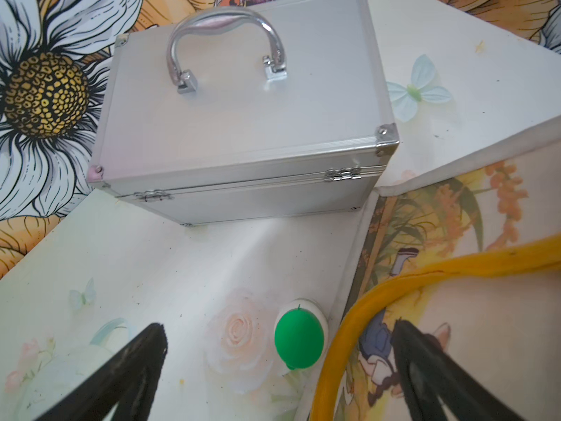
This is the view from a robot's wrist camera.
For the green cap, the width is 1.6 inches.
